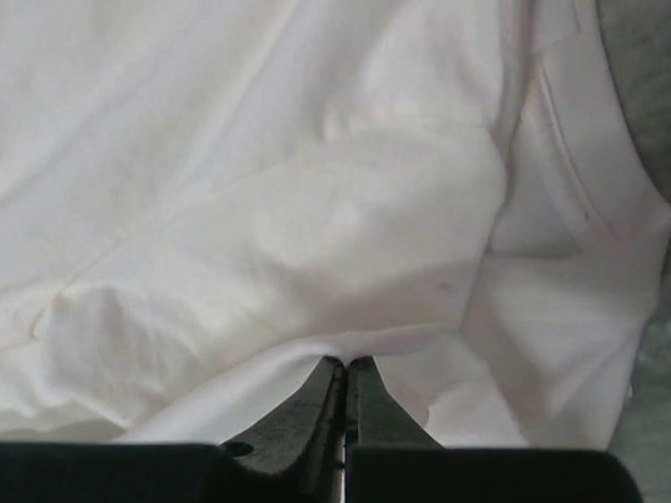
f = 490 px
**Please report the left/right offset of the fabric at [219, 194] from the gripper.
(A) 5.2 centimeters to the left
(B) 5.2 centimeters to the right**
(A) 5.2 centimeters to the left

**From this vantage point, how far off is the fabric?
(A) 80.2 centimeters
(B) 165.1 centimeters
(C) 18.9 centimeters
(D) 38.9 centimeters**
(C) 18.9 centimeters

